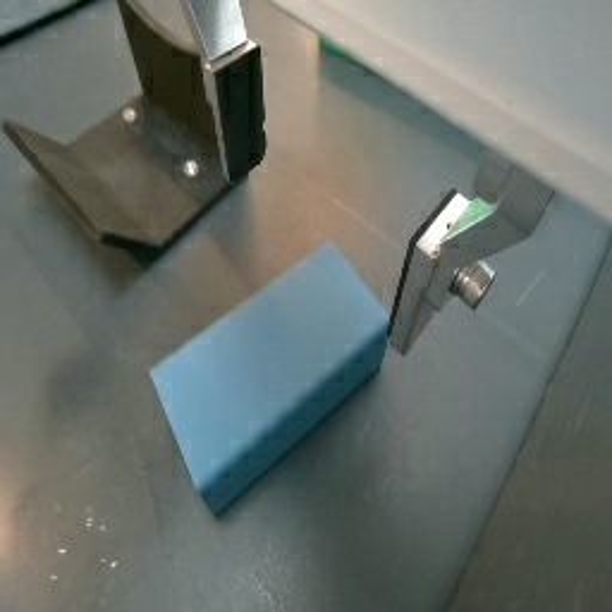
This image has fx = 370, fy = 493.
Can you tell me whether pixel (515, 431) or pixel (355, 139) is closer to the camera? pixel (515, 431)
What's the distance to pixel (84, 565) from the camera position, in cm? about 15.8 cm
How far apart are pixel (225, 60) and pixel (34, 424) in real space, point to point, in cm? about 16.3 cm
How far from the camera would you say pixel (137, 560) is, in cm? about 15.8 cm
